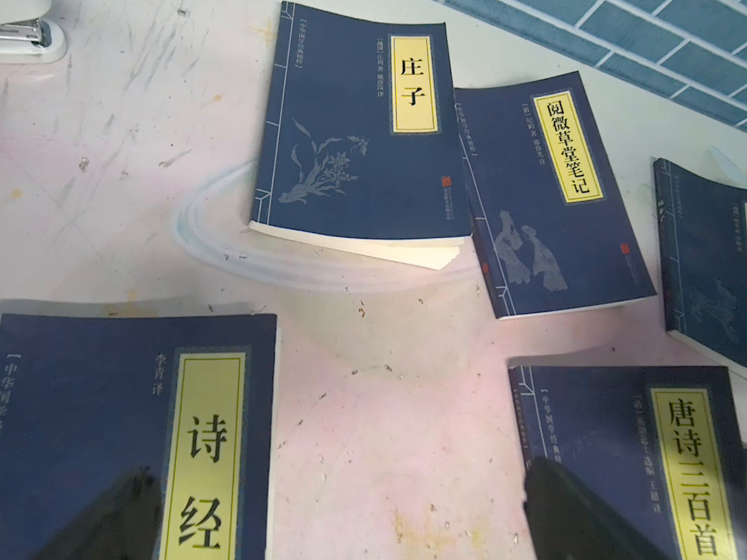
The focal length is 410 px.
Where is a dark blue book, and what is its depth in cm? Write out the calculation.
Position in the image: (559, 254)
Endpoints: (519, 84), (575, 308)
Size in the image = sqrt((575 - 519)^2 + (308 - 84)^2) = 231 px
Physical size ≈ 17.8 cm
Distance from the camera = focal length * physical size / size in the image = 410 * 17.8 / 231 = 31.6 cm
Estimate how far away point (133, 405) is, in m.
0.17
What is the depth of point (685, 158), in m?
0.44
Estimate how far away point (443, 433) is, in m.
0.23
